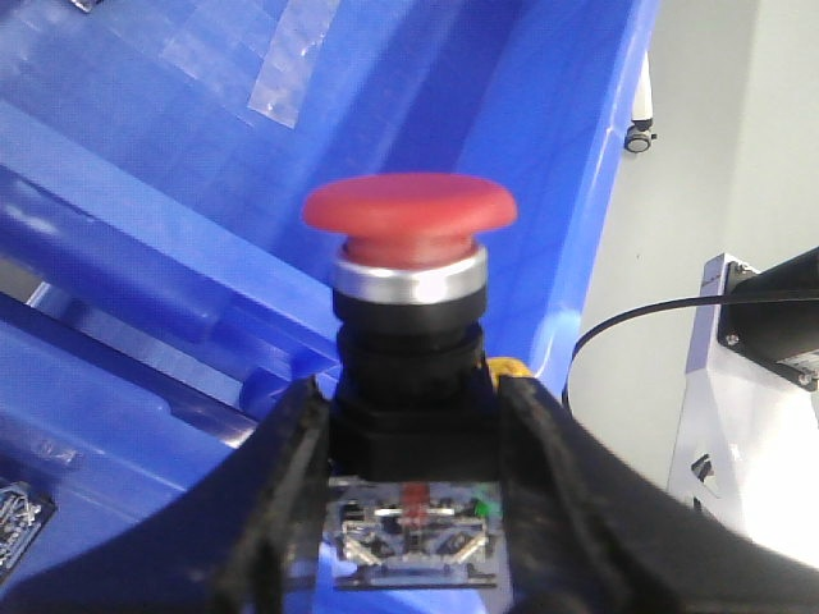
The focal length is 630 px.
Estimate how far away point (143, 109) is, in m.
0.35
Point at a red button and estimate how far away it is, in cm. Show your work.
Location: (405, 220)
Edges: (305, 220), (513, 220)
Apparent size = 513 − 305 = 208 px
Physical size ≈ 3.5 cm
Depth = focal length × physical size / apparent size = 630 × 3.5 / 208 = 10.6 cm
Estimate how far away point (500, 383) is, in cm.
11.0
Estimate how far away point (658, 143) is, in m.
1.76
